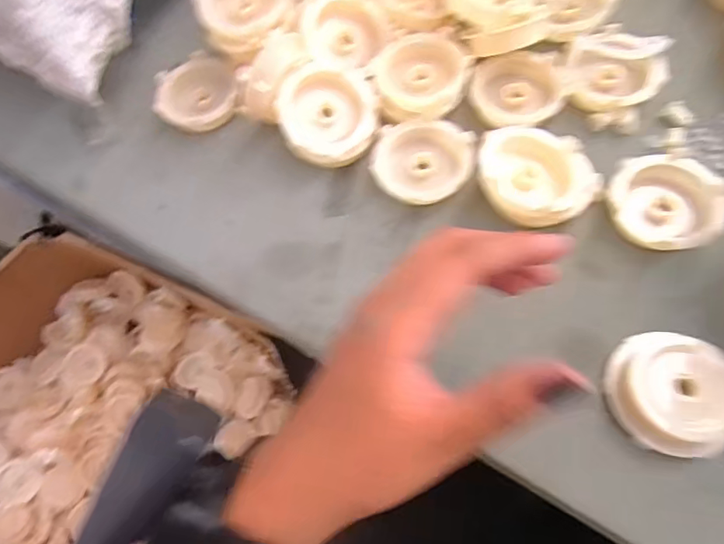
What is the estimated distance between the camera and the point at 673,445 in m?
0.231

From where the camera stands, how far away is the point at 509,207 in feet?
0.928

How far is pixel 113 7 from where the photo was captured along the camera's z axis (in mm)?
328

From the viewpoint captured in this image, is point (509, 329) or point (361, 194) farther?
point (361, 194)

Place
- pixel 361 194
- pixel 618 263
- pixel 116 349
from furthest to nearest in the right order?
pixel 116 349 > pixel 361 194 > pixel 618 263

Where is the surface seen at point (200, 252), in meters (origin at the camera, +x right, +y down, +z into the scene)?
(-0.102, -0.012, 0.317)

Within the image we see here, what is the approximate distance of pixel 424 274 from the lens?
174 millimetres

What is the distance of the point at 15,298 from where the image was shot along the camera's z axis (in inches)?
28.99

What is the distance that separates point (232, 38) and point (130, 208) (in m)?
0.130

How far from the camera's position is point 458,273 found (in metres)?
0.172

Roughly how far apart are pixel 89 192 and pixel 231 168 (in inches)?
3.90

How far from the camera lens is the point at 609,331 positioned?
0.879ft

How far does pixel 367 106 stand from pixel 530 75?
0.357 feet

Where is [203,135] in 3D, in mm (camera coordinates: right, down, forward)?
(-110, -94, 347)

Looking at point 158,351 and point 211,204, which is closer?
point 211,204

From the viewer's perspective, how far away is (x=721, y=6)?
0.336 m

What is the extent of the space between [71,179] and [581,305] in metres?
0.339

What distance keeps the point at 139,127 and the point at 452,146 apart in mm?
219

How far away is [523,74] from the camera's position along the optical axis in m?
0.327

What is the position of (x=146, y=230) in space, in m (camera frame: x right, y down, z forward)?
(-0.140, -0.027, 0.326)

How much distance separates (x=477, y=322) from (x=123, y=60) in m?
0.326

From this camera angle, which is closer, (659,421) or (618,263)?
(659,421)

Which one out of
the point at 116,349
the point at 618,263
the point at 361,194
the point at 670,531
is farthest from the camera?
the point at 116,349
